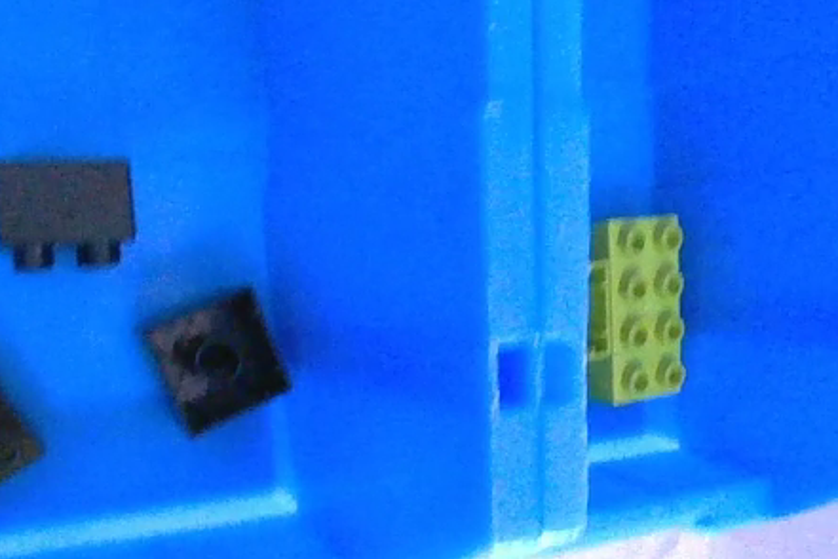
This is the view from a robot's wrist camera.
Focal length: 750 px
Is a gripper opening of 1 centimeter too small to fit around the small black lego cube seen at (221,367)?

Yes

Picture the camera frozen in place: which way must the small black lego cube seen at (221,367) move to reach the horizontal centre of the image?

Right

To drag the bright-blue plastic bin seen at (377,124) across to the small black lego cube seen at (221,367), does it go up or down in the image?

Down

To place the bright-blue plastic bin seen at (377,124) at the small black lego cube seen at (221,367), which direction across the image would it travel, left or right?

Left

